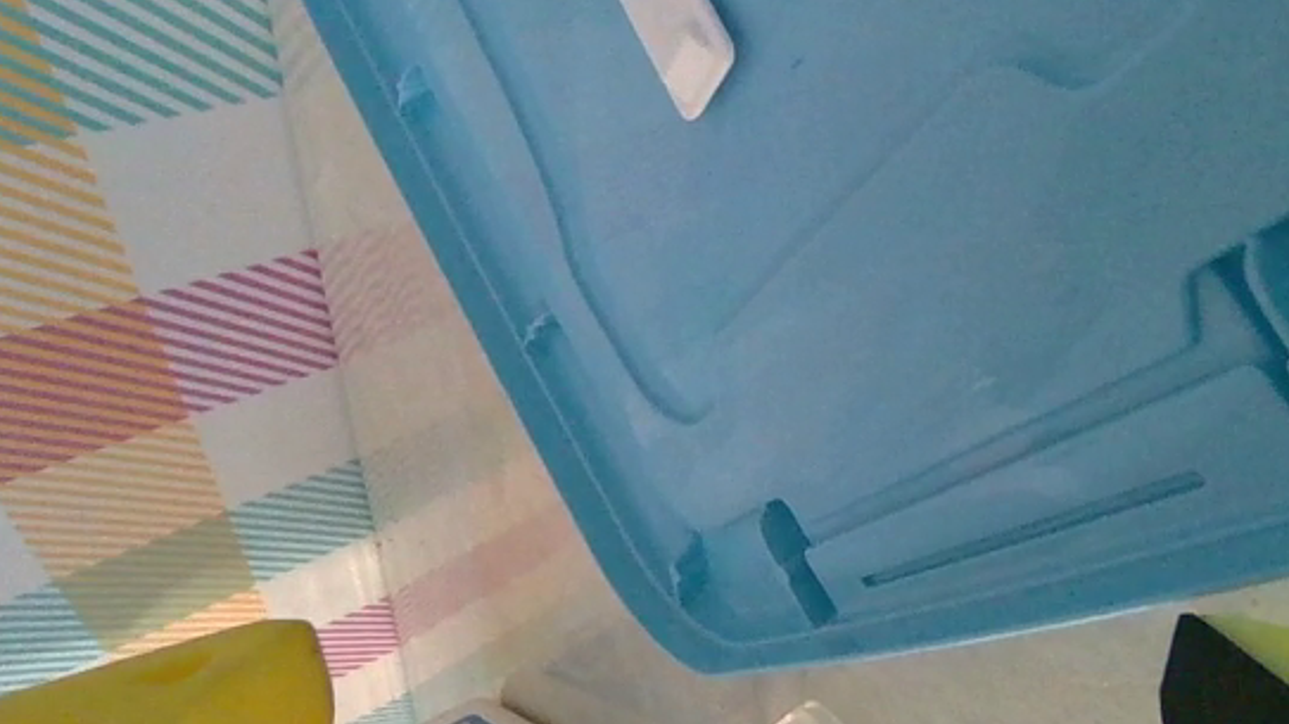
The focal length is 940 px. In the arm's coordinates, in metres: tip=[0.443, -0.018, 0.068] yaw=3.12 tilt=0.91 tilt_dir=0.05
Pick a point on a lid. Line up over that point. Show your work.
Lid: at (981, 98)
Where the gripper would land: (1045, 471)
Gap right in the picture: about -0.015 m
Gap up in the picture: about 0.046 m
Picture right, in the arm's axes = (cos(yaw), sin(yaw)) = (cos(3.12), sin(3.12)) = (-1.000, 0.022)
Picture up, in the arm's axes = (-sin(yaw), cos(yaw)) = (-0.022, -1.000)
Move = gap right * picture right + gap up * picture up = -0.015 * (-1.000, 0.022) + 0.046 * (-0.022, -1.000) = (0.014, -0.046) m
Target = tip + move = (0.443, -0.018) + (0.014, -0.046) = (0.457, -0.064) m
Length of the move = sqrt(0.014^2 + (-0.046)^2) = 0.048 m
Lined up before the move (within 0.02 m)? 0.048 >= 0.02, so no
